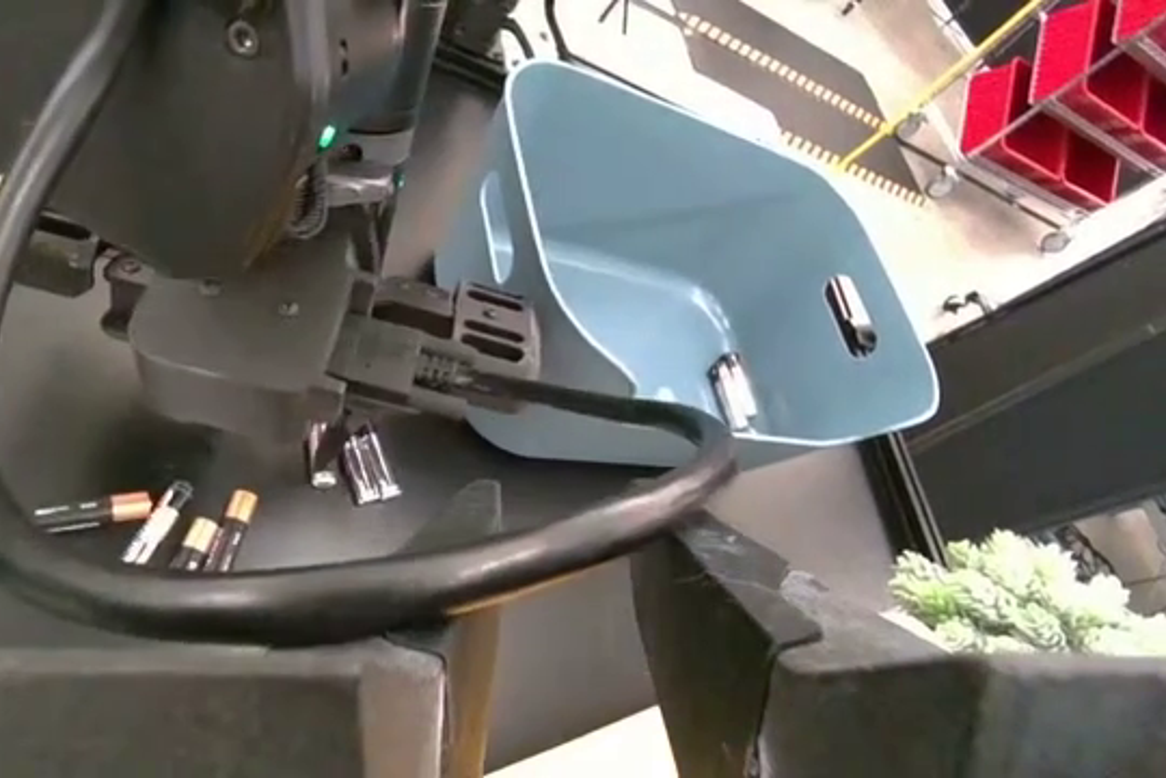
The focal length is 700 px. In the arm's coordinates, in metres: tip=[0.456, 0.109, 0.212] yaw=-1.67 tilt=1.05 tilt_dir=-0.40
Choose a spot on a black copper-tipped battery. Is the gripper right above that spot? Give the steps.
Black copper-tipped battery: at (208, 528)
Spot straight below the gripper: (262, 729)
Error right in the picture ~ -0.037 m
Error up in the picture ~ 0.068 m
Picture right, in the arm's axes = (cos(yaw), sin(yaw)) = (cos(-1.67), sin(-1.67)) = (-0.099, -0.995)
Picture up, in the arm's axes = (-sin(yaw), cos(yaw)) = (0.995, -0.099)
Move = error right * picture right + error up * picture up = -0.037 * (-0.099, -0.995) + 0.068 * (0.995, -0.099) = (0.071, 0.030) m
Target = tip + move = (0.456, 0.109) + (0.071, 0.030) = (0.527, 0.139) m
Length of the move = sqrt(0.071**2 + 0.030**2) = 0.077 m
Lined up (within 0.02 m)? 0.077 >= 0.02, so no
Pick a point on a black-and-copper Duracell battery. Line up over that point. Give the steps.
Black-and-copper Duracell battery: at (117, 508)
Spot straight below the gripper: (262, 729)
Error right in the picture ~ -0.070 m
Error up in the picture ~ 0.068 m
Picture right, in the arm's axes = (cos(yaw), sin(yaw)) = (cos(-1.67), sin(-1.67)) = (-0.099, -0.995)
Picture up, in the arm's axes = (-sin(yaw), cos(yaw)) = (0.995, -0.099)
Move = error right * picture right + error up * picture up = -0.070 * (-0.099, -0.995) + 0.068 * (0.995, -0.099) = (0.075, 0.063) m
Target = tip + move = (0.456, 0.109) + (0.075, 0.063) = (0.531, 0.172) m
Length of the move = sqrt(0.075**2 + 0.063**2) = 0.098 m
Lined up before the move (within 0.02 m)? 0.098 >= 0.02, so no
